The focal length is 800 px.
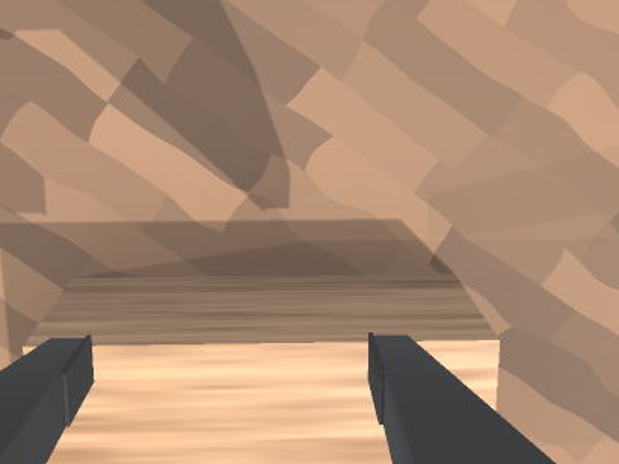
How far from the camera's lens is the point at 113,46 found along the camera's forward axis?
0.184 m

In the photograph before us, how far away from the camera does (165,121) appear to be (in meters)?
0.189

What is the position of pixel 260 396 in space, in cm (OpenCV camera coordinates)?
(-1.0, 3.4, 16.5)

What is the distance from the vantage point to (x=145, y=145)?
190 mm

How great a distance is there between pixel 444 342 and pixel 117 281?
0.271 feet

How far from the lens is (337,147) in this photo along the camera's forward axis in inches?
7.59

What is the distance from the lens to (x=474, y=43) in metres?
0.187

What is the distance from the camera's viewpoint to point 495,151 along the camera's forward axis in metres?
0.195

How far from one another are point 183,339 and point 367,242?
0.189ft

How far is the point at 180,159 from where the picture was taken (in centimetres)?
19.2

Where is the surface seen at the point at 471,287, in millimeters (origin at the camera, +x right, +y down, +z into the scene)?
(41, 14, 205)

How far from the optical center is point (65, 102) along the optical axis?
18.7cm
